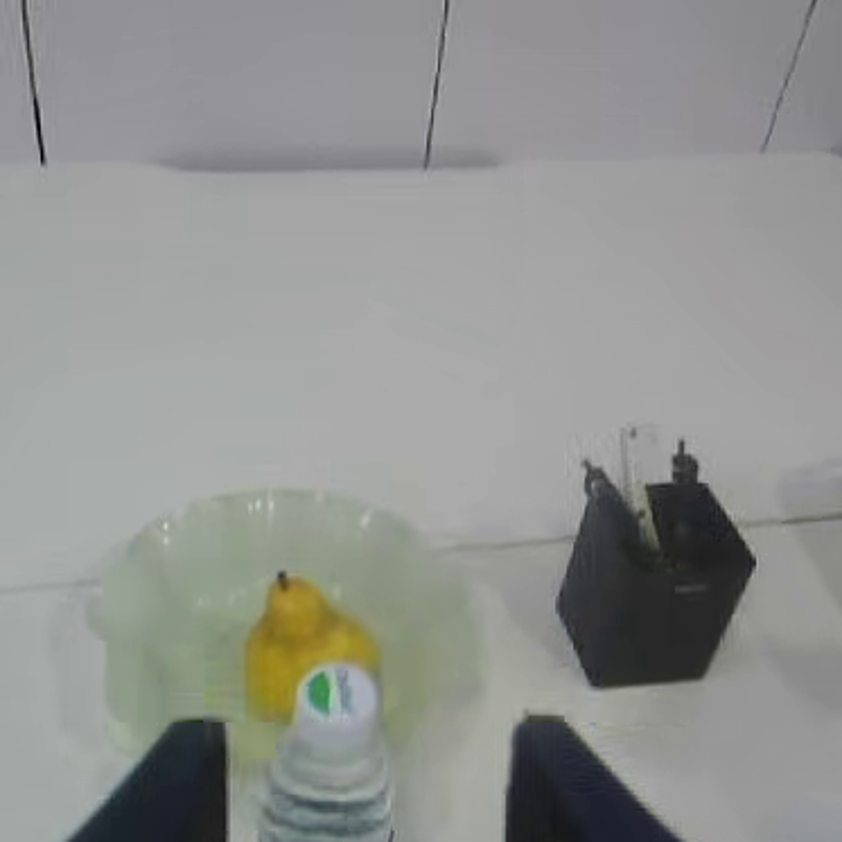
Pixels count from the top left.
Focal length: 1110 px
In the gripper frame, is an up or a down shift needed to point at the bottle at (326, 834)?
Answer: down
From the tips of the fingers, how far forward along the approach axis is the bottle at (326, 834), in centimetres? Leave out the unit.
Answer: 27.6
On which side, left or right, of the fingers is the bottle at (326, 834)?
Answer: left
